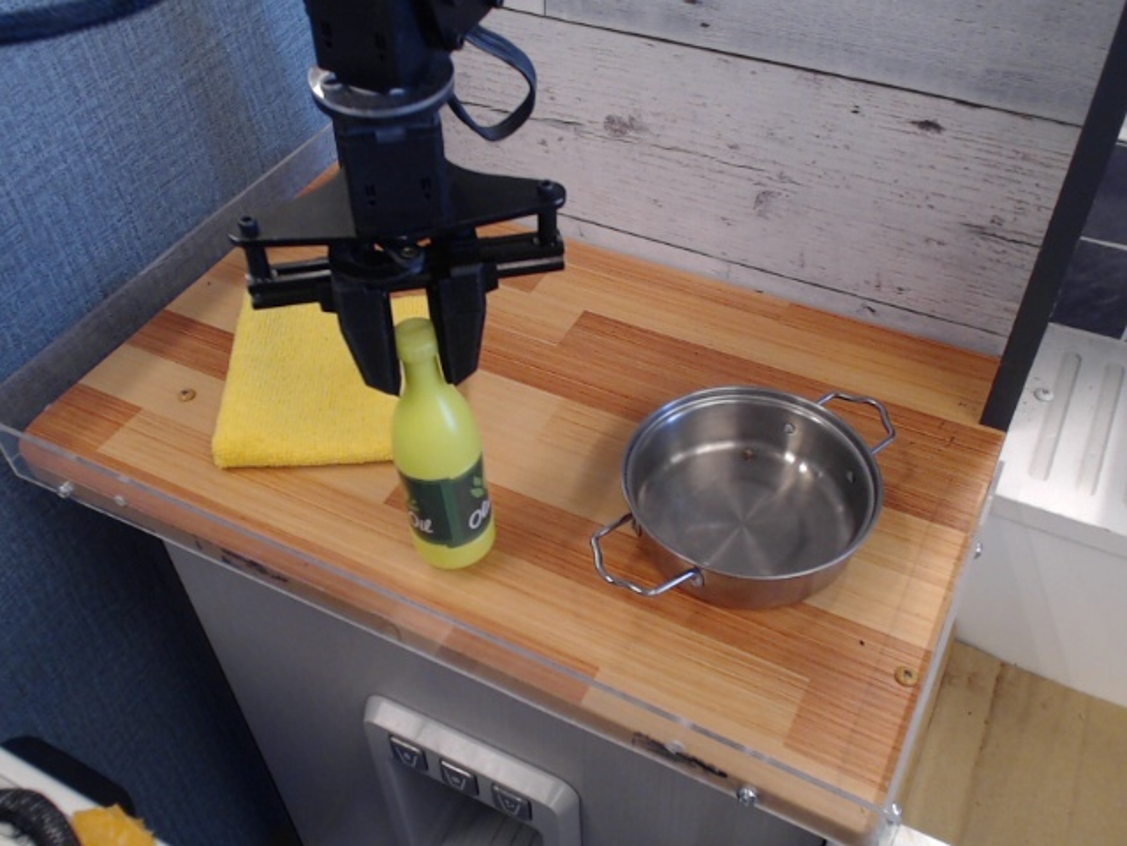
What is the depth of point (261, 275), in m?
0.330
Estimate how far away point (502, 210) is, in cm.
32.6
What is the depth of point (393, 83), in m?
0.282
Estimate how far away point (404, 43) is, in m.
0.274
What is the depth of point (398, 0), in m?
0.266
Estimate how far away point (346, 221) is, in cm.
32.3
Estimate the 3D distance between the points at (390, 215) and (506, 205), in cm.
3.7
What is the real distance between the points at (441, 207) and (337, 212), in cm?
3.4
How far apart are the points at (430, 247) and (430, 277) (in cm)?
1.0
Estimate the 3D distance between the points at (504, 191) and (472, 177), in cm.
1.3
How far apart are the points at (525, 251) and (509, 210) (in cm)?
1.9
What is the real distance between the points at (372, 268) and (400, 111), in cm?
6.5
